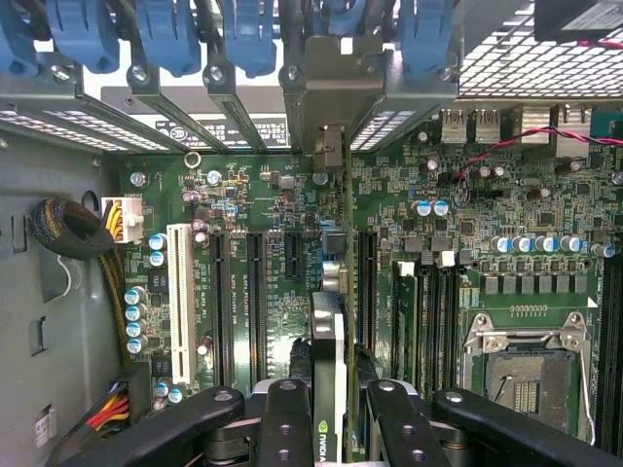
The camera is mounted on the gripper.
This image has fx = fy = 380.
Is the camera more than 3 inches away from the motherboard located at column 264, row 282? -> Yes
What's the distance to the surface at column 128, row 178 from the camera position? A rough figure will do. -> Depth: 8 inches.
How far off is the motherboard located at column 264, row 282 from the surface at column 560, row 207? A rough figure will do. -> 7 inches or so.
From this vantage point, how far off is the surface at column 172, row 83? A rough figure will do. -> 4 inches, roughly.
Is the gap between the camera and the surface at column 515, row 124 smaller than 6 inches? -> No
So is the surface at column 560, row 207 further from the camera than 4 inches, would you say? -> Yes
